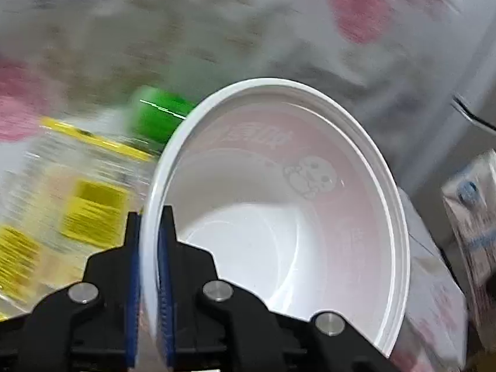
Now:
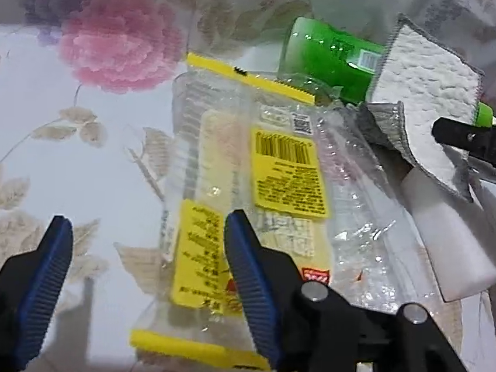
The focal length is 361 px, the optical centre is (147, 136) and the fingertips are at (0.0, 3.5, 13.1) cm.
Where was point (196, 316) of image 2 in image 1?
out of view
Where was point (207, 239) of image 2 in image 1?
[10, 249]
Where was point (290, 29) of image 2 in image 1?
[136, 97]
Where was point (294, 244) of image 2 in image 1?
[77, 262]
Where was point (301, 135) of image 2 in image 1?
[119, 185]
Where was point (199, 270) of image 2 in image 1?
out of view
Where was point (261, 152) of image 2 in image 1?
[79, 196]
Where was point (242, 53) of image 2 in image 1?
[99, 114]
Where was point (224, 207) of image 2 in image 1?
[33, 232]
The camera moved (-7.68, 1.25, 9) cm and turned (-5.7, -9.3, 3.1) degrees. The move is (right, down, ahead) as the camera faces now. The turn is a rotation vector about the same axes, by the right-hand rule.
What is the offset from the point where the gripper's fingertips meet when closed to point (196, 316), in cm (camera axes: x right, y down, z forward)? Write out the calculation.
In image 1: out of view, so can't triangulate
Estimated depth ≈ 11.9 cm
Right of the camera ≈ 1.8 cm
Down from the camera ≈ 6.6 cm
From the fingertips = (right, down, depth) - fingertips = (1.8, 6.6, 11.9) - (0.0, 3.5, 13.1) = (1.8, 3.1, -1.2) cm
Between the fingers? no
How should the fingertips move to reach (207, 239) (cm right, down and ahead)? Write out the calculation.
In image 1: (10, 249)
Lens distortion: too large to triangulate
Estimated depth ≈ 14.8 cm
Right of the camera ≈ 2.5 cm
Down from the camera ≈ 4.4 cm
From the fingertips = (right, down, depth) - fingertips = (2.5, 4.4, 14.8) - (0.0, 3.5, 13.1) = (2.5, 0.9, 1.7) cm
Between the fingers? maybe
